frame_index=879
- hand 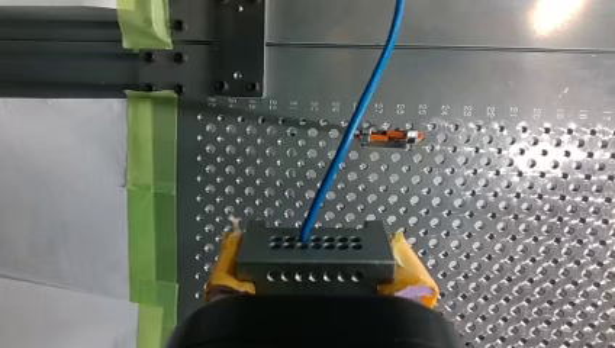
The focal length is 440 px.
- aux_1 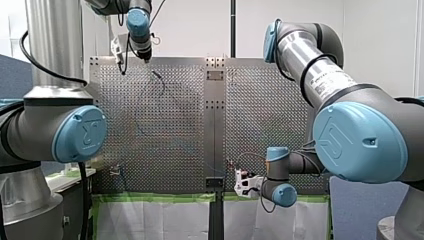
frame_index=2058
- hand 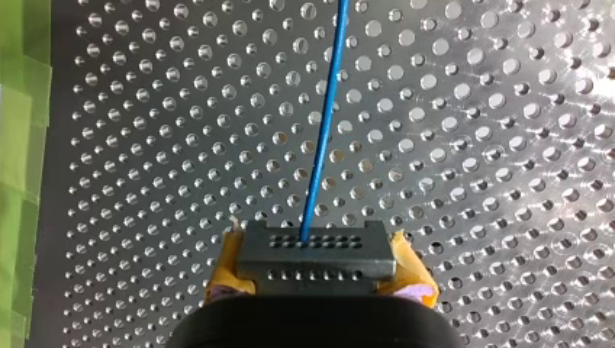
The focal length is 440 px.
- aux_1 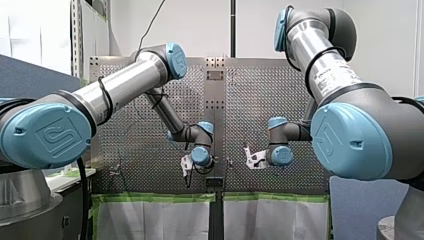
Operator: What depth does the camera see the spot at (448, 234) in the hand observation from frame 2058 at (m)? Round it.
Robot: 0.29m.
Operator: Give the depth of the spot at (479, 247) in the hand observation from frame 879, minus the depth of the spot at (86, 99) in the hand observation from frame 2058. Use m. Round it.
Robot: 0.10m.
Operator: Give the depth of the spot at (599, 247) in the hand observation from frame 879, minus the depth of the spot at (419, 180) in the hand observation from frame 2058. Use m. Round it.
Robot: 0.12m.
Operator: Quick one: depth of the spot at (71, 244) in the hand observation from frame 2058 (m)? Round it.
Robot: 0.36m.
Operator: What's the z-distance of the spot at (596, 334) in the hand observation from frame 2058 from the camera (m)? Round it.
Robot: 0.29m.
